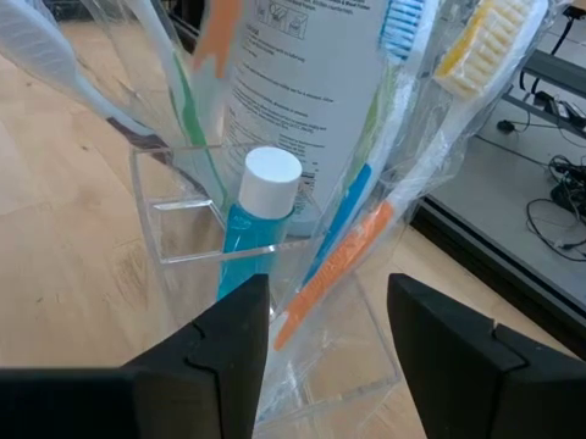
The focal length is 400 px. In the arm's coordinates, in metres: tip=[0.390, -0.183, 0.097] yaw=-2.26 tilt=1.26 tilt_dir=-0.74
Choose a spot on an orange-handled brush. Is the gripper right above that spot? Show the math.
Orange-handled brush: at (343, 251)
Where the gripper would land: (283, 431)
Offset right in the picture ≈ 0.009 m
Offset up in the picture ≈ 0.024 m
Picture right, in the arm's axes = (cos(yaw), sin(yaw)) = (cos(-2.26), sin(-2.26)) = (-0.636, -0.772)
Picture up, in the arm's axes = (-sin(yaw), cos(yaw)) = (0.772, -0.636)
Move = offset right × picture right + offset up × picture up = 0.009 × (-0.636, -0.772) + 0.024 × (0.772, -0.636) = (0.013, -0.022) m
New position = tip + move = (0.390, -0.183) + (0.013, -0.022) = (0.403, -0.205) m
Length of the move = √(0.013² + (-0.022)²) = 0.026 m
Lined up (within 0.02 m)? 0.026 ≥ 0.02, so no
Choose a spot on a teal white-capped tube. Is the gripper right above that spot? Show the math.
Teal white-capped tube: at (259, 220)
Where the gripper would land: (283, 431)
Offset right in the picture ≈ -0.020 m
Offset up in the picture ≈ 0.048 m
Picture right, in the arm's axes = (cos(yaw), sin(yaw)) = (cos(-2.26), sin(-2.26)) = (-0.636, -0.772)
Picture up, in the arm's axes = (-sin(yaw), cos(yaw)) = (0.772, -0.636)
Move = offset right × picture right + offset up × picture up = -0.020 × (-0.636, -0.772) + 0.048 × (0.772, -0.636) = (0.050, -0.015) m
New position = tip + move = (0.390, -0.183) + (0.050, -0.015) = (0.440, -0.198) m
Length of the move = √(0.050² + (-0.015)²) = 0.052 m
Lined up (within 0.02 m)? 0.052 ≥ 0.02, so no
